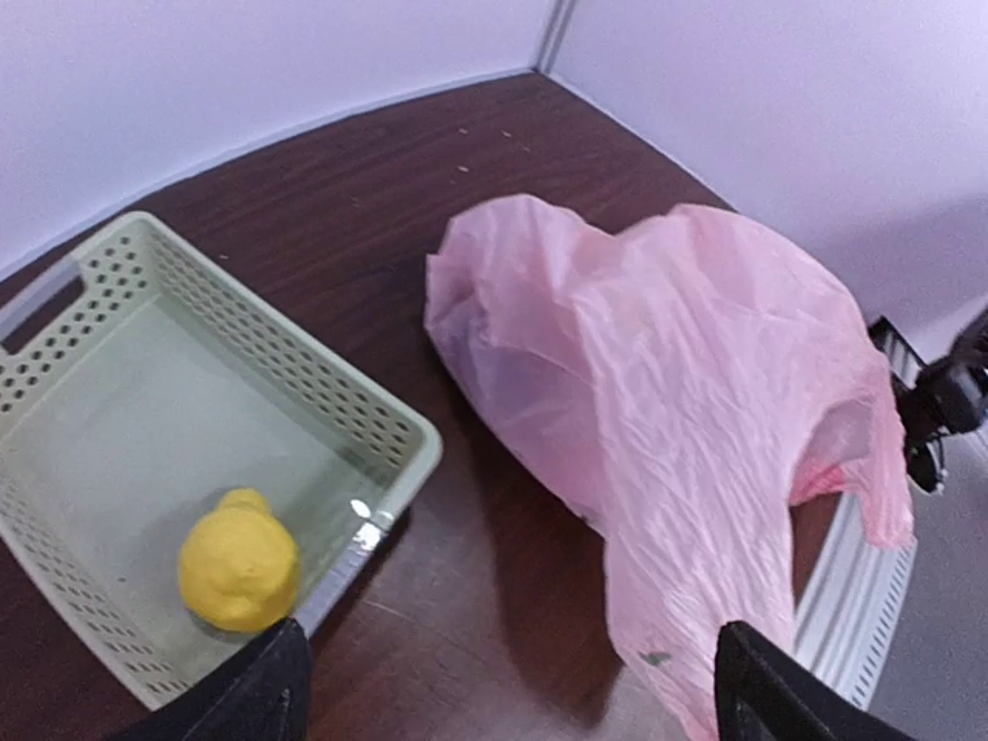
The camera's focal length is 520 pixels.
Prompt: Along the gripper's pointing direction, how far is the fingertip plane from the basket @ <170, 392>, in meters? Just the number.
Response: 0.227

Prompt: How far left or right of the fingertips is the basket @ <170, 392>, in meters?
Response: left by 0.247

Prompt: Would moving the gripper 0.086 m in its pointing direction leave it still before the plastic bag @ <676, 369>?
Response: yes

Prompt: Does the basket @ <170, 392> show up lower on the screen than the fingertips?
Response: no

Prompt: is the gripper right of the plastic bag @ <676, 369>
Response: no

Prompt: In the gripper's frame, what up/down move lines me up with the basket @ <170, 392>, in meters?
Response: down by 0.051

